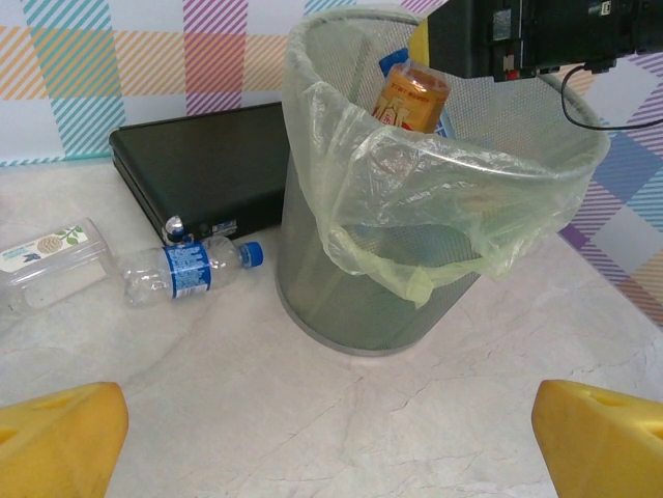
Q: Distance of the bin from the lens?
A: approximately 261 mm
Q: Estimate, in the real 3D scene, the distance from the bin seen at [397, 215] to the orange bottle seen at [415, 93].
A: approximately 131 mm
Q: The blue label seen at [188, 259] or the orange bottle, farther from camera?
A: the blue label
